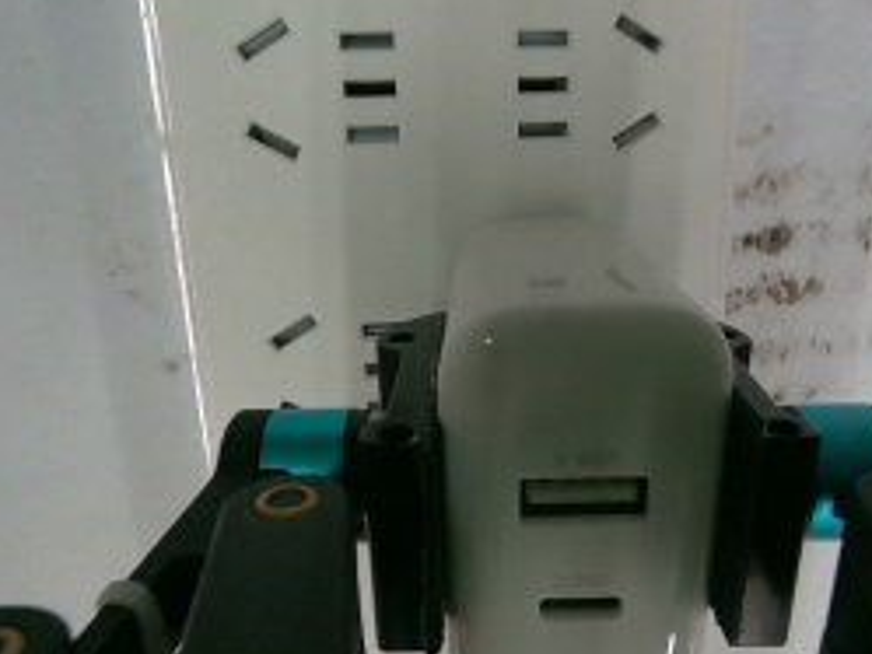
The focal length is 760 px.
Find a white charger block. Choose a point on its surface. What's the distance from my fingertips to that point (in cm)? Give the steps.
Where the fingertips would meet: pixel (542, 424), depth ≈ 11.2 cm
White charger block: pixel (583, 372), depth ≈ 7.8 cm
Ahead = object depth - fingertip depth = 7.8 - 11.2 = -3.4 cm
Right of the fingertips ≈ 0.1 cm
Down from the fingertips ≈ -0.7 cm
Total distance = √(ahead² + right² + down²) = √((-3.4)² + 0.1² + (-0.7)²) = 3.5 cm
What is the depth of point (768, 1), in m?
0.140
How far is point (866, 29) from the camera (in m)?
0.144
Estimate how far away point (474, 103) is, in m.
0.112
